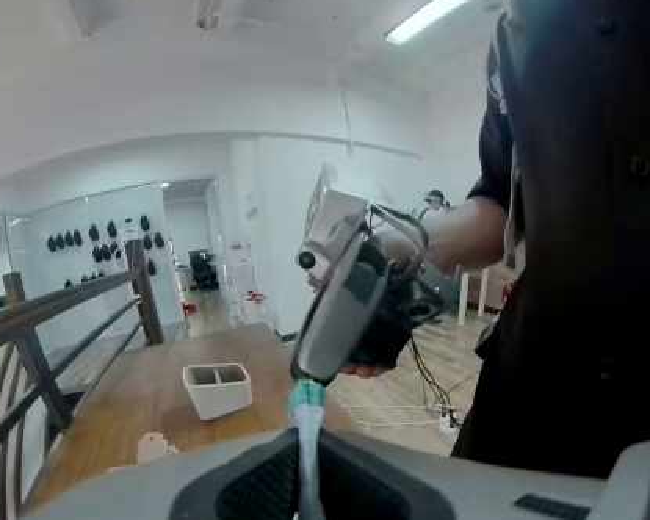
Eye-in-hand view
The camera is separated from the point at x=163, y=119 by 178 cm.
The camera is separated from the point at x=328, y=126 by 257 cm.
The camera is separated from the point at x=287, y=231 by 242 cm.
